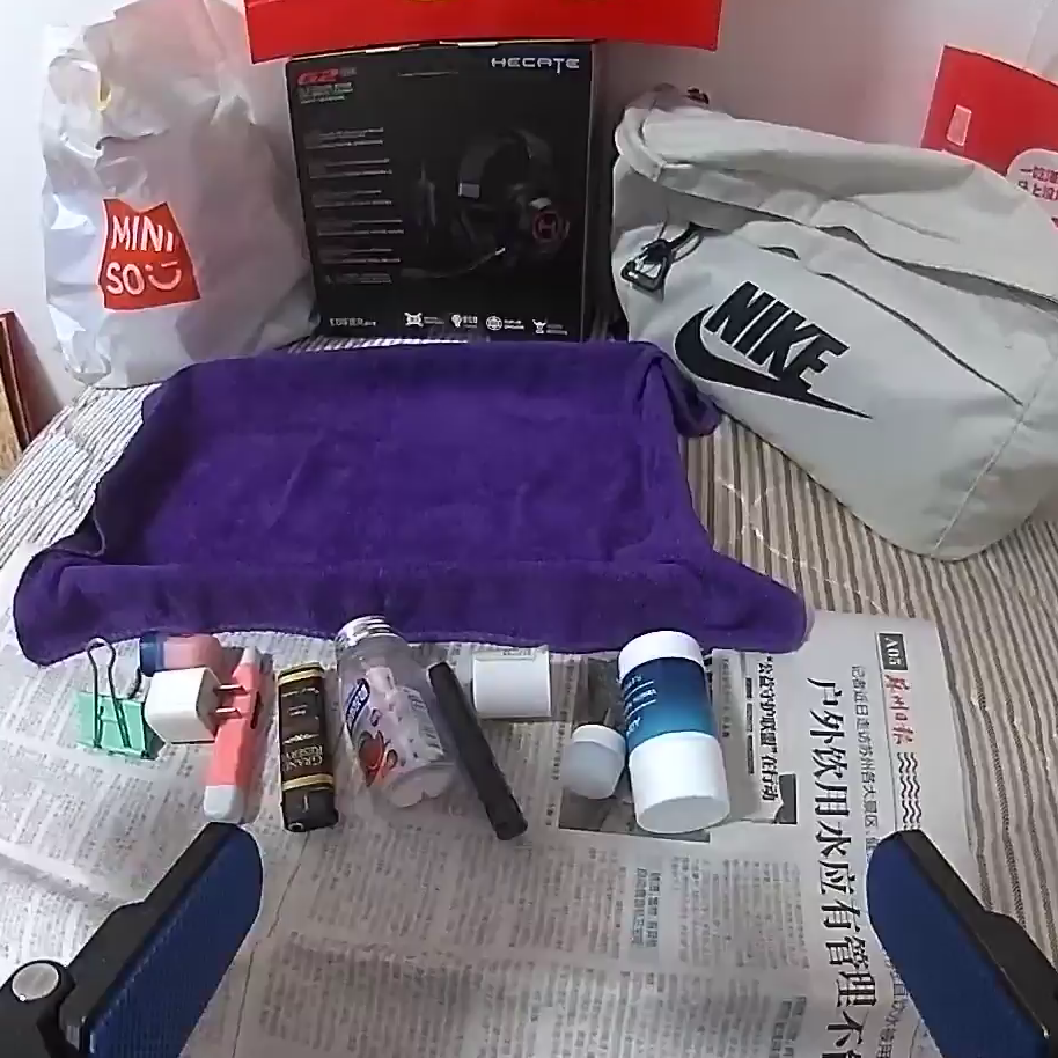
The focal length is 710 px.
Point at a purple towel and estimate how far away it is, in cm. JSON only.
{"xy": [457, 490], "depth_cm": 39.0}
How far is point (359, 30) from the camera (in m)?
0.32
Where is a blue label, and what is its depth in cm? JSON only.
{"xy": [663, 695], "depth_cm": 27.1}
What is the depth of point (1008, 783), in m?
0.28
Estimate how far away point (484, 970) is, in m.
0.22
